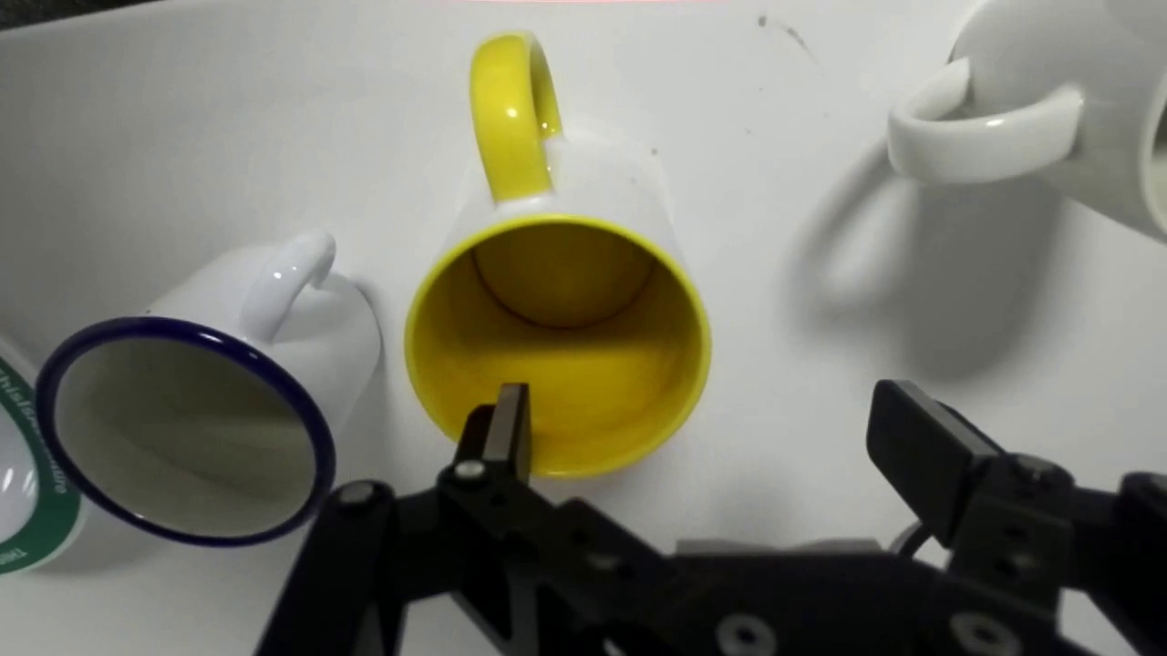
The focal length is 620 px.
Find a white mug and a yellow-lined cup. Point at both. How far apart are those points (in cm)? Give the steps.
White mug: pixel (196, 393), depth ≈ 25.5 cm
Yellow-lined cup: pixel (557, 308), depth ≈ 25.9 cm
Offset across the image ≈ 15.1 cm
Depth offset = 25.9 - 25.5 = 0.4 cm
Distance = √(offset across the image² + depth offset²) = √(15.1² + 0.4²) = 15.1 cm
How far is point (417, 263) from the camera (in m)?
0.256
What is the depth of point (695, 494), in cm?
31.8
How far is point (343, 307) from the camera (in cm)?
24.0
